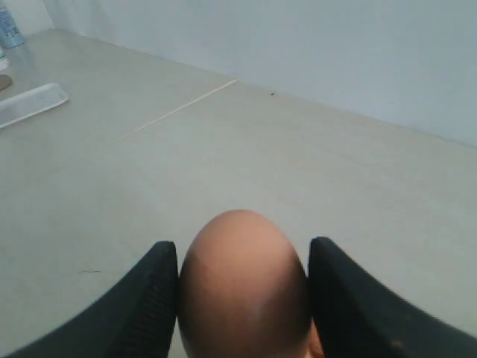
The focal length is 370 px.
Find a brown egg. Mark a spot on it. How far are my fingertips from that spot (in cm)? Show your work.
Where the fingertips would meet: pixel (242, 267), depth ≈ 12.0 cm
Brown egg: pixel (244, 307), depth ≈ 9.6 cm
Forward = object depth − fingertip depth = 9.6 − 12.0 = -2.4 cm
Right of the fingertips ≈ 0.0 cm
Down from the fingertips ≈ 0.4 cm
Straight-line distance = √(forward² + right² + down²) = √((-2.4)² + 0.0² + 0.4²) = 2.4 cm
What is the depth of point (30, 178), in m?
0.609
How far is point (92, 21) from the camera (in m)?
1.282
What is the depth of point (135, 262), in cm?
40.6
